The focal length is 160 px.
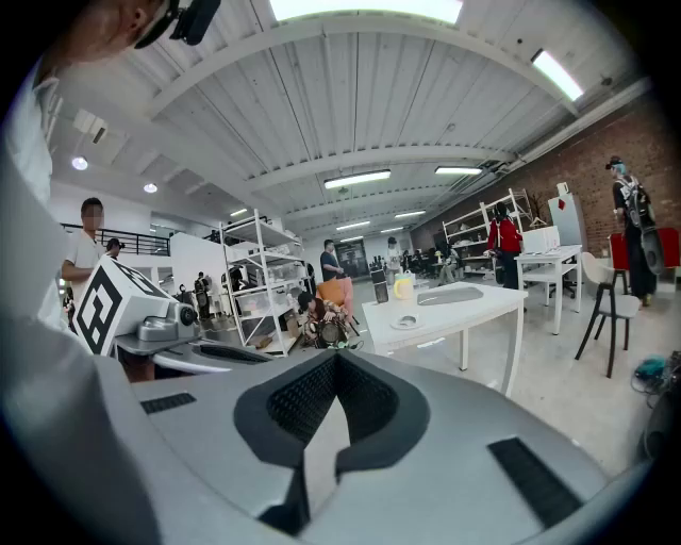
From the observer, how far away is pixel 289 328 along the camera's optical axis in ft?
7.202

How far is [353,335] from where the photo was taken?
2.405 metres

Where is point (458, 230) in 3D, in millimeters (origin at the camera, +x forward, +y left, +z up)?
(4637, -4017, 1310)

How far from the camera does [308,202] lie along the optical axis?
4.031 metres

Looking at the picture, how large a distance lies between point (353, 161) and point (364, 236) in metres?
3.586

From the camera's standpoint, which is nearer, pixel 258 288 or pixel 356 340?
pixel 258 288

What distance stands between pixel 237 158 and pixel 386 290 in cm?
264.3

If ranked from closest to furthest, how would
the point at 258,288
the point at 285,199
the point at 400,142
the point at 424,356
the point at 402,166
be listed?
the point at 424,356, the point at 258,288, the point at 400,142, the point at 402,166, the point at 285,199

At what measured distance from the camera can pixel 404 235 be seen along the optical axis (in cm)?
609.7

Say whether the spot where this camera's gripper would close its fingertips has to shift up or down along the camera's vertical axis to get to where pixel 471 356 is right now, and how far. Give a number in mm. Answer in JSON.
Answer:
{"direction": "down", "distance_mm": 767}

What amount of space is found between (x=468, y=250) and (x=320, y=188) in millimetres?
4671

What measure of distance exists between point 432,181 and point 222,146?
479.2 cm

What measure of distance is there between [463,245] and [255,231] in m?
5.475

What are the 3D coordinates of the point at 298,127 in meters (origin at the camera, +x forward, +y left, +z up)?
(1.627, 0.522, 1.818)

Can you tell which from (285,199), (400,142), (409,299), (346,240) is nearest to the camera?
(409,299)

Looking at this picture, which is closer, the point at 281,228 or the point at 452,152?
the point at 452,152

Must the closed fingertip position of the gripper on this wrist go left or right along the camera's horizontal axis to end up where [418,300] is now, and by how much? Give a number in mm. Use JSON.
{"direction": "right", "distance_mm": 479}

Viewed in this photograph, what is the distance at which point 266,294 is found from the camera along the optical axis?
1.951 m

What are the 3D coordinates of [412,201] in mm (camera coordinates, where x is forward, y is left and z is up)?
(4962, -2485, 2297)

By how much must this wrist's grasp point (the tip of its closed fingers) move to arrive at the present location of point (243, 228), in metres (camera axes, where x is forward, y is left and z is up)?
(1.860, 1.303, 0.610)

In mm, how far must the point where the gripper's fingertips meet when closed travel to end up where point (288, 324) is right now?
2333

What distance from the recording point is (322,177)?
2.967 meters

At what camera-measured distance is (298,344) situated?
7.467 feet

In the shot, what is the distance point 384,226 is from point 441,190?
7.345 feet

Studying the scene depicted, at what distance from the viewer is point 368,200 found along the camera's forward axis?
171.49 inches

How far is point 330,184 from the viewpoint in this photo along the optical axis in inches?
104.51

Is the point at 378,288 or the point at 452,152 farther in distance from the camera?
the point at 452,152
